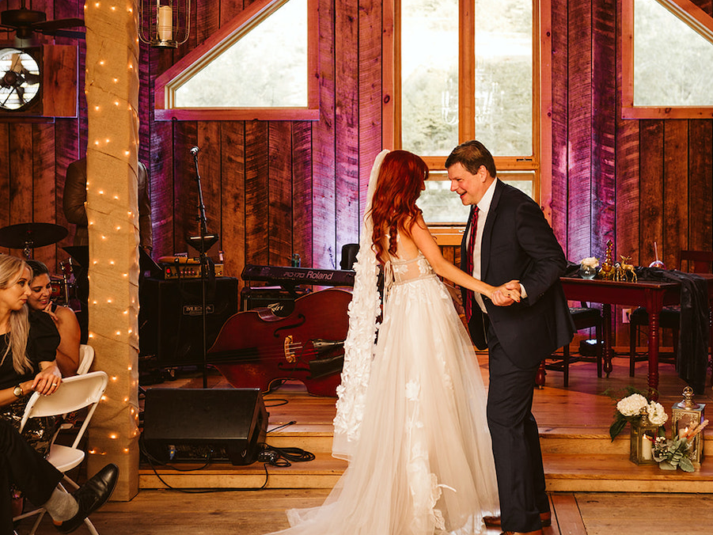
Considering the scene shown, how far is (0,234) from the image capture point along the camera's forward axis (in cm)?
664

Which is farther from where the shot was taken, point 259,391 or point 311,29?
point 311,29

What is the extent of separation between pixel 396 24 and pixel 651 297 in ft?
12.3

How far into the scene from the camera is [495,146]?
27.1 feet

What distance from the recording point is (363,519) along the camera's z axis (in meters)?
4.07

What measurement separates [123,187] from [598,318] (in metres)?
3.72

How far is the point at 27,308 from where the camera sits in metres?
4.32

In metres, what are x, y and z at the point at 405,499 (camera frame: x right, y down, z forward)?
(0.22, 1.03, 4.06)

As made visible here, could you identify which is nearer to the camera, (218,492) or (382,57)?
(218,492)

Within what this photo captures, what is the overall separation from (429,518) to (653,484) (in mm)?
1573

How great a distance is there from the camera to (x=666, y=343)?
8009mm

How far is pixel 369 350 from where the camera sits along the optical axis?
14.8ft

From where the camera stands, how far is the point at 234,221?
27.7 feet

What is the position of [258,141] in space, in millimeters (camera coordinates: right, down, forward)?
(-898, -1166, 8375)

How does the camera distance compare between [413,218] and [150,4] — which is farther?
[150,4]

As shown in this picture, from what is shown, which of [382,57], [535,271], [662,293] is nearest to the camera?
[535,271]

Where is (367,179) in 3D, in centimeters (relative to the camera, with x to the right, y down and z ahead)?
(10, -81, 824)

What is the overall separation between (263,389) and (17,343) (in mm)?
2464

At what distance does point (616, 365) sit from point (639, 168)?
1822 mm

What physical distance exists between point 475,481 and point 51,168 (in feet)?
18.9

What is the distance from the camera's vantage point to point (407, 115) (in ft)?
27.3

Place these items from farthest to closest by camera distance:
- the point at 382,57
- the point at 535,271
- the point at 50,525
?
the point at 382,57, the point at 50,525, the point at 535,271

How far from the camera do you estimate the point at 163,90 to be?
841cm
